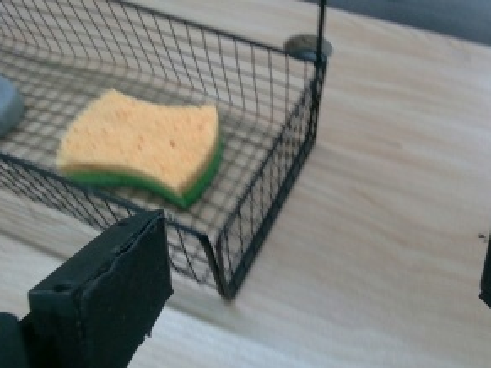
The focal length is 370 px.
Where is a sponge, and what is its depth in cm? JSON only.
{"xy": [137, 144], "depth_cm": 24.4}
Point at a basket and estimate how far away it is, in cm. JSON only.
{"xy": [73, 48], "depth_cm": 34.6}
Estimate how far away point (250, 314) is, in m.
0.212
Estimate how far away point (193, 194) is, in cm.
24.4
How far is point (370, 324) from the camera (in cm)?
21.2
